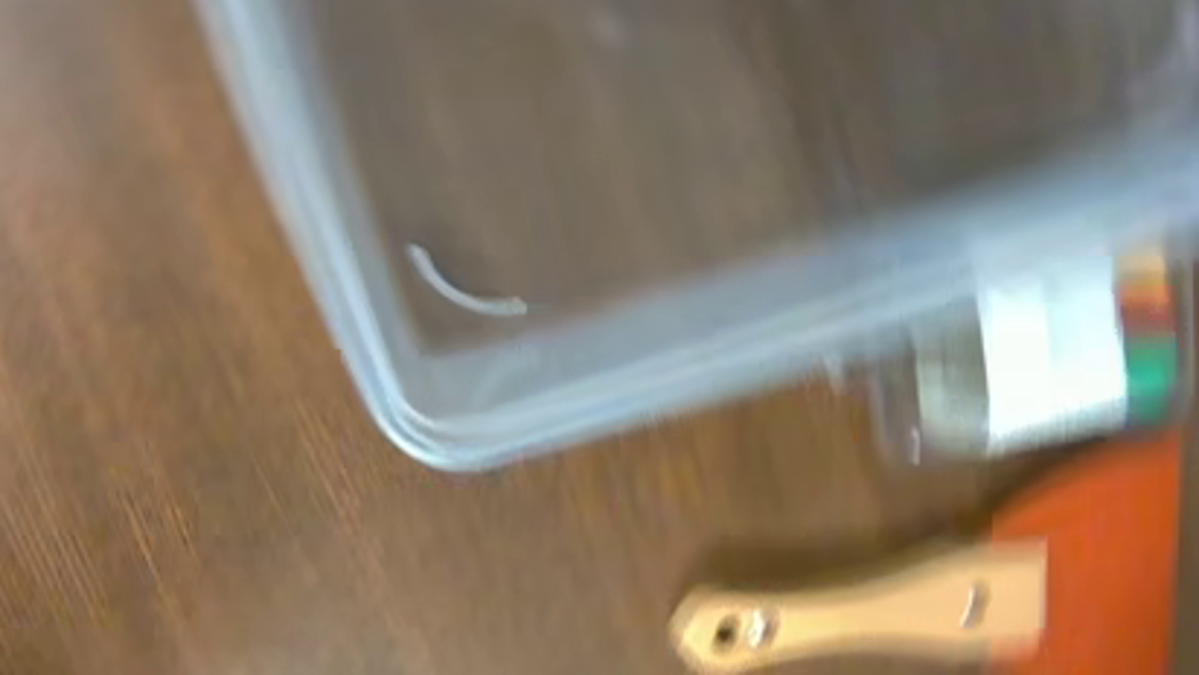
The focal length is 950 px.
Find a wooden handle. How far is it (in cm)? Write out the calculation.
Location: (950, 609)
Opposite edges: (674, 639), (1046, 595)
Span in pixels = √((1046 − 674)² + (639 − 595)²) = 375 px
Actual span ≈ 13.2 cm
Depth = focal length × actual span ÷ span in pixels = 950 × 13.2 ÷ 375 = 33.4 cm
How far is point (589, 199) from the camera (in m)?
0.295
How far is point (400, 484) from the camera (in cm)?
30.1
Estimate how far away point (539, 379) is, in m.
0.302
